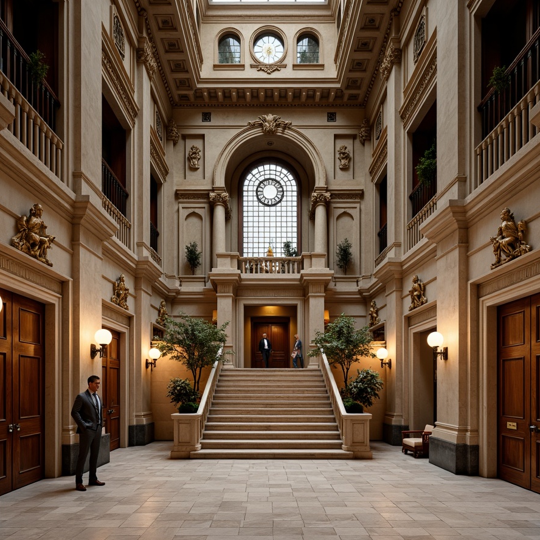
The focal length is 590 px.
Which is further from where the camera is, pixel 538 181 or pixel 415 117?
pixel 415 117

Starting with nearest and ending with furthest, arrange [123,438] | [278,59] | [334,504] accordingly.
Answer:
1. [334,504]
2. [123,438]
3. [278,59]

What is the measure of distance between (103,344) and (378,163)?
12.5m

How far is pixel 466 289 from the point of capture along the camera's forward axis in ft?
37.3

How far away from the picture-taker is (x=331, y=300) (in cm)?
2220

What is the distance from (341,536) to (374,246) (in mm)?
15901

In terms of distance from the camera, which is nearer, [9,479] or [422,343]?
[9,479]

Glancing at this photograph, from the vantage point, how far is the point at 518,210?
9.32m

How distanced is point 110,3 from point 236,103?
28.5 ft

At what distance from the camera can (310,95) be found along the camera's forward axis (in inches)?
895

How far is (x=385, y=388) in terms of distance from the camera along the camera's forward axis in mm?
17449

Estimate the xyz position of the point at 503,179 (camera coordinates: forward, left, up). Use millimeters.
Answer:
(9489, -3731, 1454)

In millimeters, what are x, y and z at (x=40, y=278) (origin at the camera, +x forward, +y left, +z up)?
(9812, 3806, -147)

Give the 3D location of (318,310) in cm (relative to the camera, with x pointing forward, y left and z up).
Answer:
(2097, -171, -143)

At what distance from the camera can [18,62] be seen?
10159 millimetres

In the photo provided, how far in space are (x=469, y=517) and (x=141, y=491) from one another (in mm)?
4912

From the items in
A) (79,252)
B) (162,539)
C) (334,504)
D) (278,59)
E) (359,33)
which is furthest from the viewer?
(278,59)

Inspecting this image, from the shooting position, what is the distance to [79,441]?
10257mm

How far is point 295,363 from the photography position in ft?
67.4

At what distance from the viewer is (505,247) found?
9415 mm

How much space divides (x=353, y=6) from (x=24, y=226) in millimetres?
12946

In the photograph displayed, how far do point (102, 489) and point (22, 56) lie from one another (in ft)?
23.8

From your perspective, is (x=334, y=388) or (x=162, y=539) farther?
(x=334, y=388)
